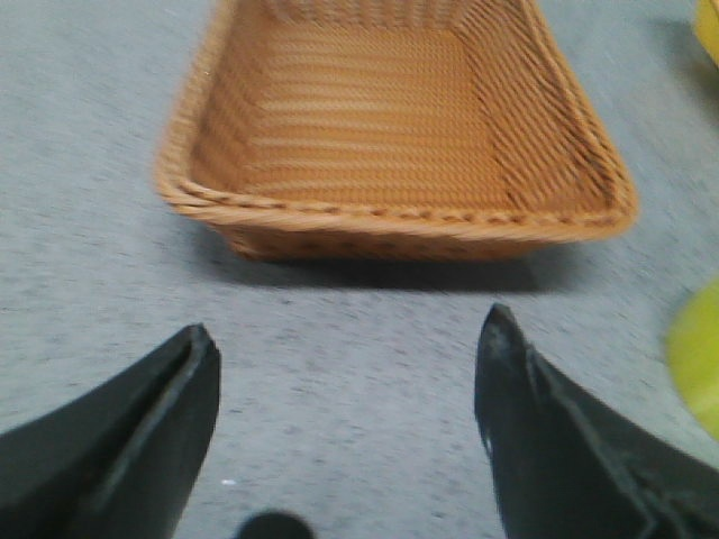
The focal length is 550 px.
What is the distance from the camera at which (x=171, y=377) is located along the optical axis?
91mm

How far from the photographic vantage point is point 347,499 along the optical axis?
0.753 ft

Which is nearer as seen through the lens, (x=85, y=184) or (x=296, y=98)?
(x=85, y=184)

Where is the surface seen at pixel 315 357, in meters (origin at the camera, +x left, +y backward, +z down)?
(0.022, -0.272, 0.056)

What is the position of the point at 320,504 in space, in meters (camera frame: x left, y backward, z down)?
(0.016, -0.227, 0.106)

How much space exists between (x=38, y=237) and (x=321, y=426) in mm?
189

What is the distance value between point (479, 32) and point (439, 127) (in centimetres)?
12.4

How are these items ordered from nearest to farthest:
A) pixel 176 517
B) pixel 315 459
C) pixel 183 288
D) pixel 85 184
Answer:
pixel 176 517, pixel 315 459, pixel 183 288, pixel 85 184

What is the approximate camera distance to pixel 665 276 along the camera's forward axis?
0.337 m

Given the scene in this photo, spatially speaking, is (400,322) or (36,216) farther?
(36,216)

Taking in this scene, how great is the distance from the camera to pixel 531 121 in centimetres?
36.4

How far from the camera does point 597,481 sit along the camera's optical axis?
0.240 feet

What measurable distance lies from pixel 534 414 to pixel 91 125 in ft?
1.208

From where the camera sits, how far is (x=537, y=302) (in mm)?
312

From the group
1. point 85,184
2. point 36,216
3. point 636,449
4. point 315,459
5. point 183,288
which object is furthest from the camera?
point 85,184

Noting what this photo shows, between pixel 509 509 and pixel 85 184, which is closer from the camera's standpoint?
pixel 509 509

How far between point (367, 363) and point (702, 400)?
0.163 metres

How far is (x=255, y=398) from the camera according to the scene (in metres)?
0.254

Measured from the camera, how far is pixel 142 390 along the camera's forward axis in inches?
3.25

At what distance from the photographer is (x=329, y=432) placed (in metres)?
0.247

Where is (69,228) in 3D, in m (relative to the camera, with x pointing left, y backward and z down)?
(0.163, -0.311, -0.009)

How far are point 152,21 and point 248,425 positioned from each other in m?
0.383

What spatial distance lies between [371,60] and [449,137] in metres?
0.113
